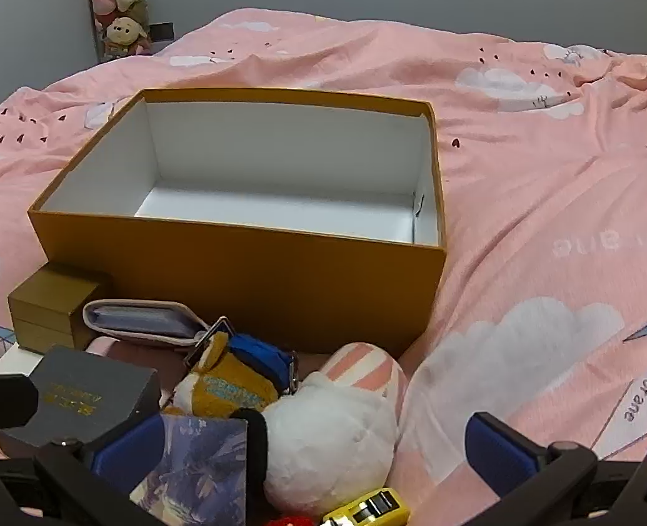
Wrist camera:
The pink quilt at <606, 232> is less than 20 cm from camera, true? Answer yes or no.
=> No.
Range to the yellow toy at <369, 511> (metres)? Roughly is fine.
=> 0.22 m.
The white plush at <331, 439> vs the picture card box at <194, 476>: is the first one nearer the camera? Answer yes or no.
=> No.
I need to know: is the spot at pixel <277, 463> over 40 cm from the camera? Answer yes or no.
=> No.
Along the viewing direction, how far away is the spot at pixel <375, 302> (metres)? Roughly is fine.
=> 0.30 m.
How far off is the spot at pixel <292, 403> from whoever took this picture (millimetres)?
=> 247 mm.
